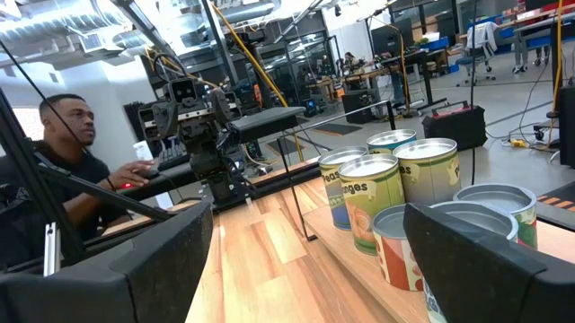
**Gripper needs to go left or right to reach the teal-sided can at x=386, y=140? Answer in a sentence.**
The teal-sided can at x=386, y=140 lies to the gripper's right.

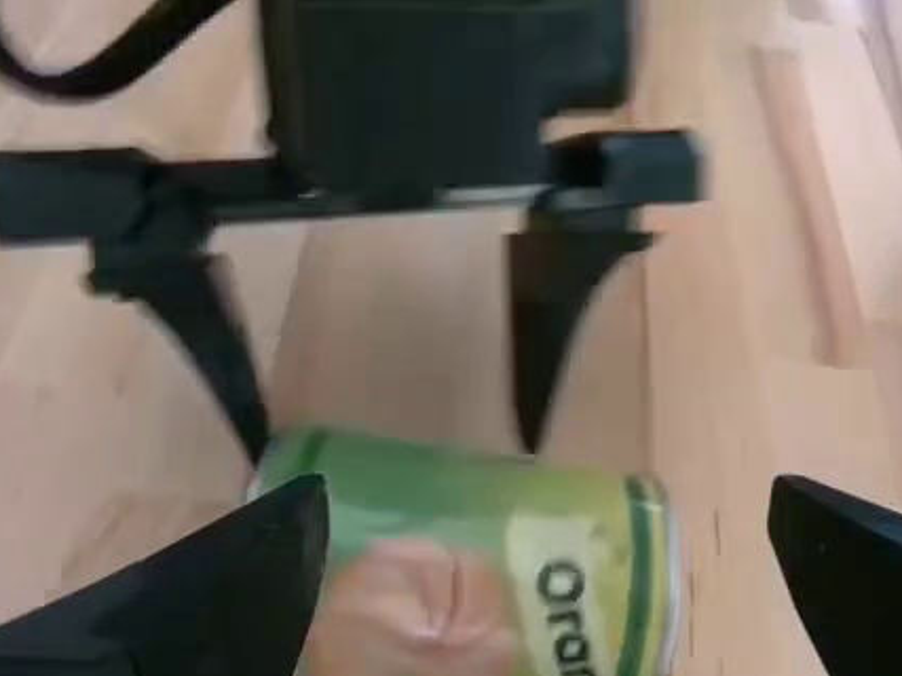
**Gripper needs to go left or right to reach the can? Answer in a sentence.**
The can lies to the gripper's left.

